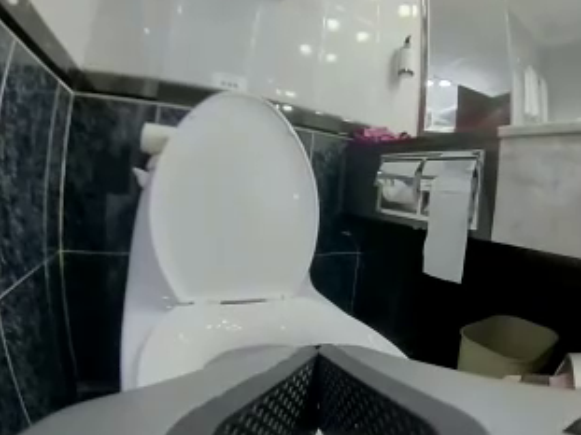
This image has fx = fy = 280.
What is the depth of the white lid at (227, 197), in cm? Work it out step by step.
True size ≈ 34.7 cm
Opposite edges: (152, 197), (316, 197)
Size in the image = 316 − 152 = 164 px
Distance = focal length × true size ÷ size in the image = 280 × 34.7 ÷ 164 = 59.2 cm
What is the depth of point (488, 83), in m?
1.05
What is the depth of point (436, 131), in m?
1.11
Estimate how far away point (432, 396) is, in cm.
6.6
